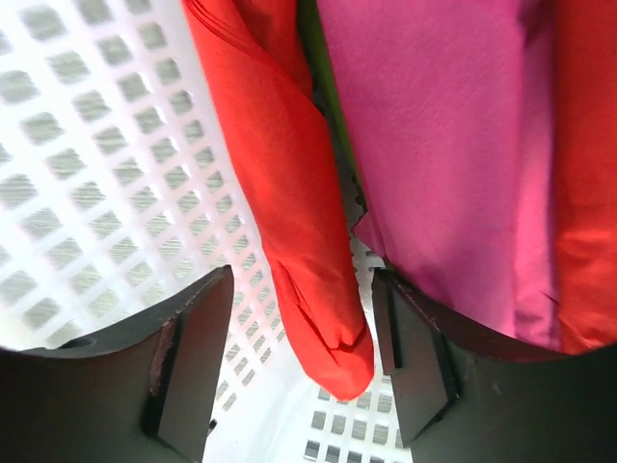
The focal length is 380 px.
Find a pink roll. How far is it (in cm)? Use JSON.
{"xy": [443, 144], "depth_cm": 9.5}
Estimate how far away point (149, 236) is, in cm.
12.8
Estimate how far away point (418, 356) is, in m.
0.09
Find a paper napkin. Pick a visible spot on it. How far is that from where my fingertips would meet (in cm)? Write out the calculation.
Where the fingertips would meet: at (302, 276), depth ~ 14.9 cm
Paper napkin: at (289, 194), depth ~ 11.0 cm
Forward = object depth - fingertip depth = 11.0 - 14.9 = -3.9 cm
Right of the fingertips ~ -0.3 cm
Down from the fingertips ~ -2.9 cm
Total distance = sqrt(forward**2 + right**2 + down**2) = sqrt((-3.9)**2 + (-0.3)**2 + (-2.9)**2) = 4.9 cm
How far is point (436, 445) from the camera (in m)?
0.08
